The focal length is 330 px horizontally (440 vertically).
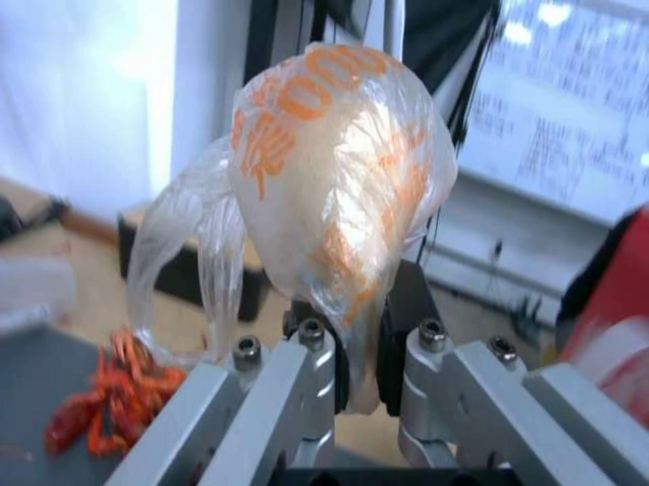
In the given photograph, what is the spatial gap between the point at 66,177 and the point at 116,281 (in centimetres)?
22.3

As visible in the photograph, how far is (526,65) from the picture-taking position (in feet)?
6.57

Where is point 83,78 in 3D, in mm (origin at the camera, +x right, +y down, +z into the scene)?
(-444, -225, 598)

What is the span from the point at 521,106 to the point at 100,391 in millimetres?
2384

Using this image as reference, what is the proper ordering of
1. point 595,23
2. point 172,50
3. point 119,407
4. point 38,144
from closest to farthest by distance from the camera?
point 119,407 → point 172,50 → point 38,144 → point 595,23

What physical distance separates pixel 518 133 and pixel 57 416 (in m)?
2.42

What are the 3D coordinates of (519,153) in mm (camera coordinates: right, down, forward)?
(1268, -431, 2123)

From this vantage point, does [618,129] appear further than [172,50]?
Yes

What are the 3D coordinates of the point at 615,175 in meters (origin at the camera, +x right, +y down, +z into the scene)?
(1.854, -0.315, 2.071)

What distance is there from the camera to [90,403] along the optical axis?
37.0 cm

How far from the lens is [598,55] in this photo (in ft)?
6.26

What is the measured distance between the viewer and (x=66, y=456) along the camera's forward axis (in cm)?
33.9

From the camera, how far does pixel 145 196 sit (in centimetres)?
58.9

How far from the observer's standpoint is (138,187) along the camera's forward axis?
0.59 meters

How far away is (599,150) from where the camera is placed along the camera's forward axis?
6.703ft

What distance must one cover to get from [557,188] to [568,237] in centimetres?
36.6

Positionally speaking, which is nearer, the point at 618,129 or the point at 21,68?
the point at 21,68

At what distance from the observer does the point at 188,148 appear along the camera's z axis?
0.63 meters

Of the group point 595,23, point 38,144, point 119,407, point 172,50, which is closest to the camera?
point 119,407

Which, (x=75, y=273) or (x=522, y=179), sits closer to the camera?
(x=75, y=273)

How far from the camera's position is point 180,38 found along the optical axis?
0.54 meters

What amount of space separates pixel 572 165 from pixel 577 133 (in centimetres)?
15.1

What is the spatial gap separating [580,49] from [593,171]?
584 millimetres
